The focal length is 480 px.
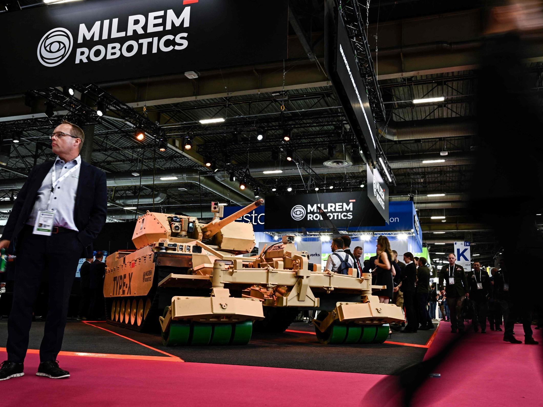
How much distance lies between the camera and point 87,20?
5147 mm

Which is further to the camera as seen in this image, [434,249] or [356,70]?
[434,249]

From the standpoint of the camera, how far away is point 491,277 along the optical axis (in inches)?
463

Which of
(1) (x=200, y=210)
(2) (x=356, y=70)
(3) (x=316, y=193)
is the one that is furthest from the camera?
(1) (x=200, y=210)

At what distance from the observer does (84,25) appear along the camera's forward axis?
202 inches

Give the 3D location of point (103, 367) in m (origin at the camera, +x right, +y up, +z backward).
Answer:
(-1.27, -1.24, -3.71)

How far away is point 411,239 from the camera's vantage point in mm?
20601

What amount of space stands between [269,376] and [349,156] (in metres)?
16.9

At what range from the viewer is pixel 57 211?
3178 mm

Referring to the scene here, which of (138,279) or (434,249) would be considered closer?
(138,279)

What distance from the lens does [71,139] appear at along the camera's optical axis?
3.31 m

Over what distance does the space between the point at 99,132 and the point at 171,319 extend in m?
14.3

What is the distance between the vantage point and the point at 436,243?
29.4m

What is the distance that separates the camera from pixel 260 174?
22.5 metres

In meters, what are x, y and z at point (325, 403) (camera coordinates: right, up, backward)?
(0.29, -1.05, -2.50)

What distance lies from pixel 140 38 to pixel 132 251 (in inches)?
251

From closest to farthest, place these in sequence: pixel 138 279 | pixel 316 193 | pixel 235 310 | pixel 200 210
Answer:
1. pixel 235 310
2. pixel 138 279
3. pixel 316 193
4. pixel 200 210

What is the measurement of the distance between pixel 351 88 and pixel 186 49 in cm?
245

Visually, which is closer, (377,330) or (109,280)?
(377,330)

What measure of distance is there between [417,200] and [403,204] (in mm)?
6550

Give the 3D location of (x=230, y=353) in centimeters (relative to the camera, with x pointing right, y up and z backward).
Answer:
(-44, -162, -520)

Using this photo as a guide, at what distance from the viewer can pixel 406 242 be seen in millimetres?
19965

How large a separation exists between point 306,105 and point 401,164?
537 cm
